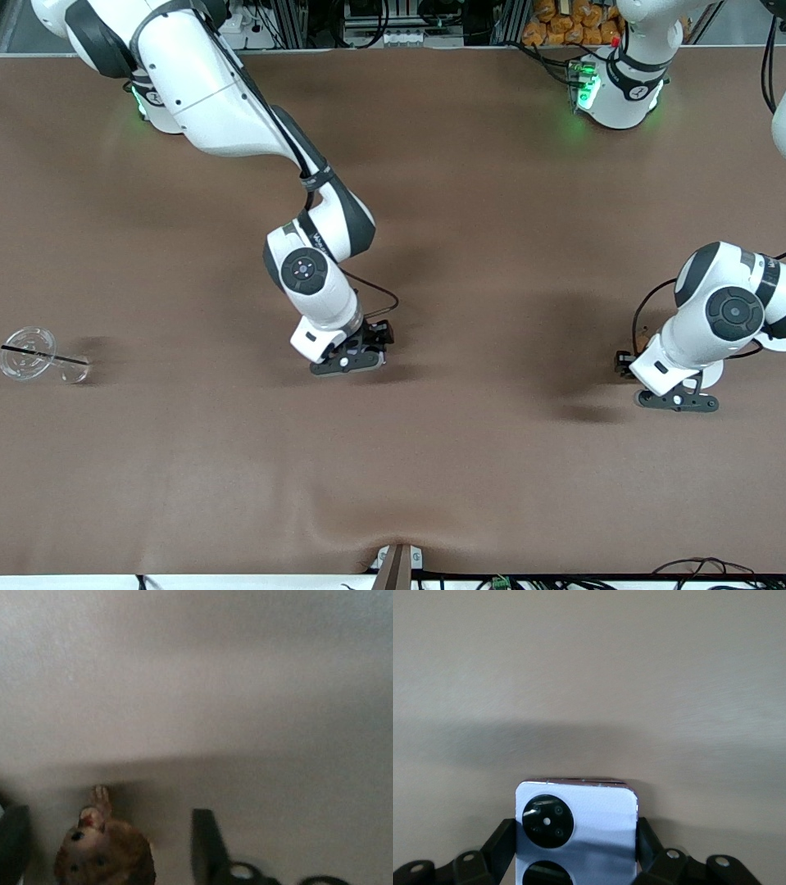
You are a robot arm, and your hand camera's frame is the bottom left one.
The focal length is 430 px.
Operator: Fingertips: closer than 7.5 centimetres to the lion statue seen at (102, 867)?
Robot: Yes
